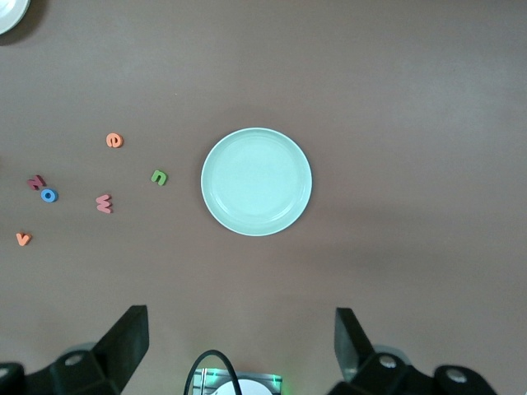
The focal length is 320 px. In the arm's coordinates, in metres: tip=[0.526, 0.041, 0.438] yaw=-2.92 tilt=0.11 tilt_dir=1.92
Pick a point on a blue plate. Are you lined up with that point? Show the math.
Blue plate: at (257, 183)
Going straight down, the gripper lands at: (253, 179)
Gap right in the image: about 0.006 m
Gap up in the image: about -0.008 m
Image right, in the arm's axes = (cos(yaw), sin(yaw)) = (cos(-2.92), sin(-2.92)) = (-0.976, -0.220)
Image up, in the arm's axes = (-sin(yaw), cos(yaw)) = (0.220, -0.976)
Move = gap right * image right + gap up * image up = 0.006 * (-0.976, -0.220) + (-0.008) * (0.220, -0.976) = (-0.008, 0.006) m
Target = tip + move = (0.526, 0.041) + (-0.008, 0.006) = (0.518, 0.047) m
Distance to move = sqrt((-0.008)^2 + 0.006^2) = 0.010 m
Lined up (within 0.02 m)? 0.010 < 0.02, so yes
